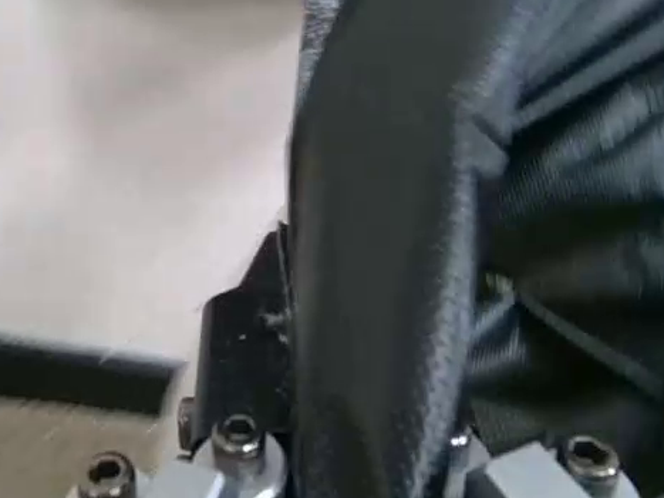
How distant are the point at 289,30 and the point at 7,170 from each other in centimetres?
21.2

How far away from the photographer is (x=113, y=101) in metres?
0.466

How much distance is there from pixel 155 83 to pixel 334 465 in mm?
405

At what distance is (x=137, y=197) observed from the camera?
51.7 centimetres

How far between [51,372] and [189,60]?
0.835ft

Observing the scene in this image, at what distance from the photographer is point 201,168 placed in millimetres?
526

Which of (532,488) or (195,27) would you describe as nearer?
(532,488)

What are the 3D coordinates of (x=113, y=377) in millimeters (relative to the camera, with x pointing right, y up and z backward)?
(-198, -88, -612)

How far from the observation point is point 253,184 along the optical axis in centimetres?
55.2

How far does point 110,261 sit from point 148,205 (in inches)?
2.05

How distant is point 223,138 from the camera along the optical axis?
518 millimetres

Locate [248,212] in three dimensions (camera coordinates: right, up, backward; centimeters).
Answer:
(-7.0, 2.2, -56.7)

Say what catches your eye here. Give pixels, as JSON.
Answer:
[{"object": "trash bag", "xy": [381, 271]}]

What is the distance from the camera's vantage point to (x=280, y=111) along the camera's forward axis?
52.1 cm

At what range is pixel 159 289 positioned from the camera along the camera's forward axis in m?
0.579

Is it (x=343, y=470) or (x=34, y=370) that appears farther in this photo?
(x=34, y=370)

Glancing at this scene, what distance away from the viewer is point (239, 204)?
0.558 m

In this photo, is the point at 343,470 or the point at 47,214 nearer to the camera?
the point at 343,470
